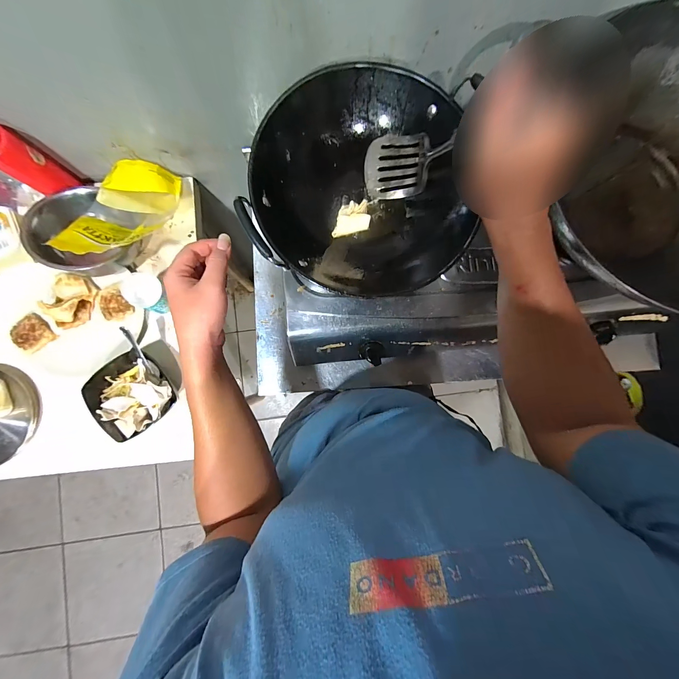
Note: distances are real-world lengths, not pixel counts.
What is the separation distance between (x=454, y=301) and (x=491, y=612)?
41.3 centimetres

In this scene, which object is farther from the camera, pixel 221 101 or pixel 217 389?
pixel 221 101

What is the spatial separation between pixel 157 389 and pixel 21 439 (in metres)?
0.30

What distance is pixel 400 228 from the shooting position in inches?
18.49

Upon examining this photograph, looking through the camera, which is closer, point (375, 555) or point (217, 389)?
point (375, 555)

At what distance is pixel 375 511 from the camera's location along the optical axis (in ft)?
0.70

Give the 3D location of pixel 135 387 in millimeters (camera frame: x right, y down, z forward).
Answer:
(-392, 92, 567)

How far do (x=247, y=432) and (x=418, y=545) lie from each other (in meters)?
0.23

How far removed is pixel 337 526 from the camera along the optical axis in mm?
208

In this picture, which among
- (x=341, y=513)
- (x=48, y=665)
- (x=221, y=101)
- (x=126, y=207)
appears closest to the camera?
(x=341, y=513)

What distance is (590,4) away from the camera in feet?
1.21

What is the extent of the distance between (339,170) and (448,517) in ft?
1.54

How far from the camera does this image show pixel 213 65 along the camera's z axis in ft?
1.48

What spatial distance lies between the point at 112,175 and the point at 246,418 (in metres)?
0.57

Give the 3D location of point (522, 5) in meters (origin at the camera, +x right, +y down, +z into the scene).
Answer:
(0.227, -0.415, 0.367)

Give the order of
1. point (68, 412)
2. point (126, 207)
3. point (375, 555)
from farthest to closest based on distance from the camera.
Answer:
point (68, 412) > point (126, 207) > point (375, 555)

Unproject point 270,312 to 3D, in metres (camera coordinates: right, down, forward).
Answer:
(-0.140, -0.056, 0.600)

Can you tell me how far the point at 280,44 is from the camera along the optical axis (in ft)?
1.34

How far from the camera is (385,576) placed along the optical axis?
16.9 centimetres

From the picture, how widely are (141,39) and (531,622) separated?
2.299 ft

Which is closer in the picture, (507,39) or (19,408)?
(507,39)

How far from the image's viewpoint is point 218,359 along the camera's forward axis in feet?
1.10

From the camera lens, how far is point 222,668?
0.16m
